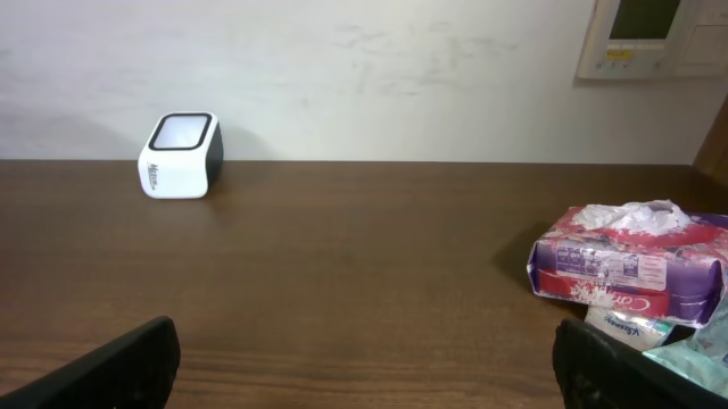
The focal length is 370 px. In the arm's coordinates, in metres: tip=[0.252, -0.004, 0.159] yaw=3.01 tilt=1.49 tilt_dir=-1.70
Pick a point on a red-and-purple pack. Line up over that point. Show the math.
Red-and-purple pack: pixel (633, 266)
Going straight down, the gripper lands: below the picture
Error right in the picture ≈ 0.204 m
Error up in the picture ≈ 0.153 m
Picture right, in the arm's axes = (cos(yaw), sin(yaw)) = (cos(3.01), sin(3.01)) = (-0.991, 0.131)
Picture up, in the arm's axes = (-sin(yaw), cos(yaw)) = (-0.131, -0.991)
Move = error right × picture right + error up × picture up = 0.204 × (-0.991, 0.131) + 0.153 × (-0.131, -0.991) = (-0.222, -0.125) m
Target = tip + move = (0.252, -0.004) + (-0.222, -0.125) = (0.030, -0.129) m
Distance to move = √((-0.222)² + (-0.125)²) = 0.255 m
Lined up before moving (within 0.02 m)? 0.255 ≥ 0.02, so no
